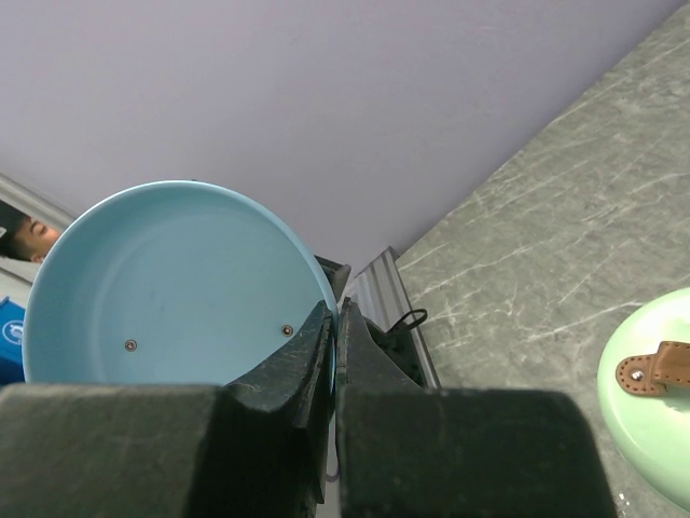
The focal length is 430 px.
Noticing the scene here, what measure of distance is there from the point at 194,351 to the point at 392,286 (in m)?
0.564

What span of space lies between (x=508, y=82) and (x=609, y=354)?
0.548 meters

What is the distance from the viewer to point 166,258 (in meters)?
0.159

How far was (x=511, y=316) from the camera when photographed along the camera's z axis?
19.62 inches

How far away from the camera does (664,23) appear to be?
1.957 feet

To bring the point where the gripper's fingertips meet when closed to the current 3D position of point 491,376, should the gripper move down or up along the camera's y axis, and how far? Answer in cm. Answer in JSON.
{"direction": "down", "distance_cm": 11.5}

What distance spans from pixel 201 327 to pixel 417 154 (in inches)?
23.37

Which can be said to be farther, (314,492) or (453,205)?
(453,205)

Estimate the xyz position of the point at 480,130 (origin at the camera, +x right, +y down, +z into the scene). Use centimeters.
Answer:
(20.6, -20.6, 68.6)

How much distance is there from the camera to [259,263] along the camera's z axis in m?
0.156

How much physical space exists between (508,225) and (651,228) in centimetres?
18.7

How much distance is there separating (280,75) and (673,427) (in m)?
0.597

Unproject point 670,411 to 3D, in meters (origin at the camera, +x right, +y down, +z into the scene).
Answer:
(0.143, 0.070, 0.188)

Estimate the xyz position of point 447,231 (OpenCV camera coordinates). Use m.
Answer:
(0.155, -0.041, 0.693)

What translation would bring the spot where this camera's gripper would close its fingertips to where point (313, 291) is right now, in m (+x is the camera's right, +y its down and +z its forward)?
(-0.009, -0.006, 0.004)

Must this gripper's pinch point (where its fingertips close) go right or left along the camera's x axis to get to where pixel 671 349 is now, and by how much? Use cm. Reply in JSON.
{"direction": "right", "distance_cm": 14.5}

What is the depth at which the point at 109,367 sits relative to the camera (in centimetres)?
16.0

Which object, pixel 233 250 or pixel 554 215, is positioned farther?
pixel 554 215

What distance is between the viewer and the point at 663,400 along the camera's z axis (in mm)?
192

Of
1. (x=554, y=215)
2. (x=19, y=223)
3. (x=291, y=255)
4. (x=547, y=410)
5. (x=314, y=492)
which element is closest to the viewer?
(x=547, y=410)

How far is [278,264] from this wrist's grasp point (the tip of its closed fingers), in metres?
0.027

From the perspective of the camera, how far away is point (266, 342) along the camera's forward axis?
160 mm

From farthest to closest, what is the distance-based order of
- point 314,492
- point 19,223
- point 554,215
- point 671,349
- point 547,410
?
point 19,223
point 554,215
point 671,349
point 314,492
point 547,410

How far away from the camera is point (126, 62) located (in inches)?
22.67

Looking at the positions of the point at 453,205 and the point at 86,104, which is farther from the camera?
the point at 453,205

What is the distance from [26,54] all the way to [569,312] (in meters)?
0.748

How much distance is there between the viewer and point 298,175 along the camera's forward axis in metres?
0.694
